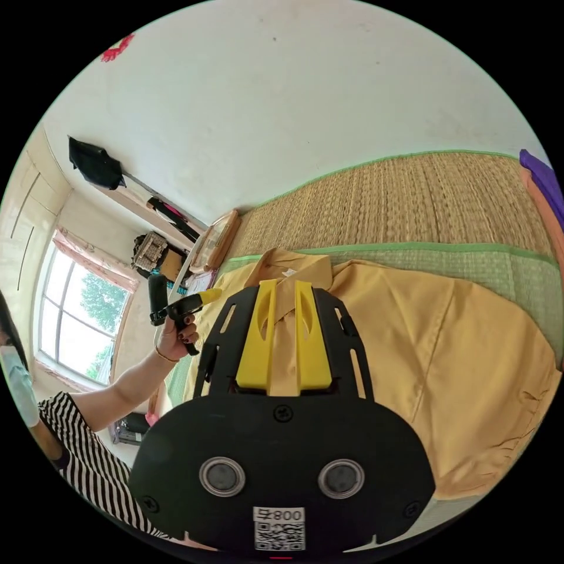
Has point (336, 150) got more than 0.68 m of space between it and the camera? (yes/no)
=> no
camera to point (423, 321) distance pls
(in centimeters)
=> 18.2 cm
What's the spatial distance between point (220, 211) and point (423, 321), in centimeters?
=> 116.2 cm
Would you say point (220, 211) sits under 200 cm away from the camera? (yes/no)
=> yes
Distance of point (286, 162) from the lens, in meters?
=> 0.504 m
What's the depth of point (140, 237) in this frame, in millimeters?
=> 2115 mm
